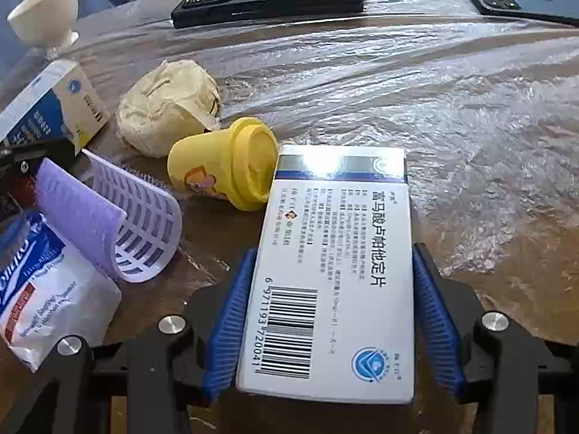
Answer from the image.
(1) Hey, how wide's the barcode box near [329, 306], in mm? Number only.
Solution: 47
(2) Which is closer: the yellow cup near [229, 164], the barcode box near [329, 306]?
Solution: barcode box
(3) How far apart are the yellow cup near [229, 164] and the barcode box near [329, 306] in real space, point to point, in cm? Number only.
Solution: 6.2
